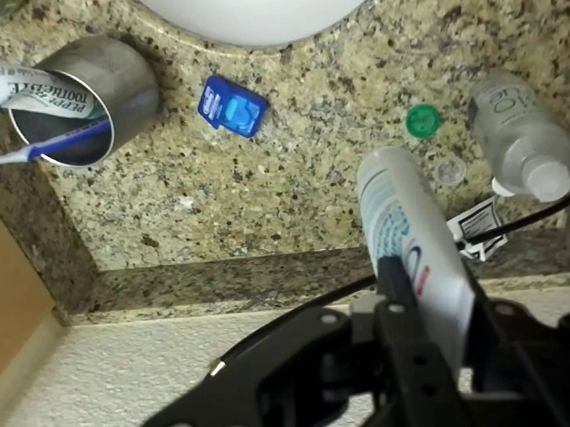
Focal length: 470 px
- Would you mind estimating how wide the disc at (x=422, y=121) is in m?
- About 0.033 m.
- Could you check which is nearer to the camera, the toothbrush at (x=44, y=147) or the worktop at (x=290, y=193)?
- The toothbrush.
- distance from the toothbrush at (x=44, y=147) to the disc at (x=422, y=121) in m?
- About 0.323 m.
